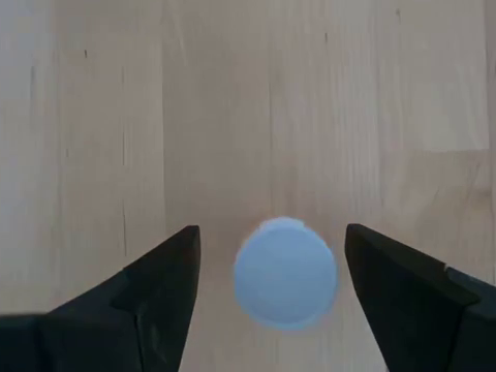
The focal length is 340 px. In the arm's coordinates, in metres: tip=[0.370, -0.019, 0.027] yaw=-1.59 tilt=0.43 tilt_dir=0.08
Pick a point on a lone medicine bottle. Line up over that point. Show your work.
Lone medicine bottle: at (285, 273)
Where the gripper would land: (282, 242)
Gap right in the image: about -0.001 m
Gap up in the image: about -0.005 m
Image right, in the arm's axes = (cos(yaw), sin(yaw)) = (cos(-1.59), sin(-1.59)) = (-0.019, -1.000)
Image up, in the arm's axes = (-sin(yaw), cos(yaw)) = (1.000, -0.019)
Move = gap right * image right + gap up * image up = -0.001 * (-0.019, -1.000) + (-0.005) * (1.000, -0.019) = (-0.005, 0.001) m
Target = tip + move = (0.370, -0.019) + (-0.005, 0.001) = (0.365, -0.018) m
Length of the move = sqrt((-0.005)^2 + 0.001^2) = 0.005 m
Lined up to begin with (within 0.02 m)? 0.005 < 0.02, so yes
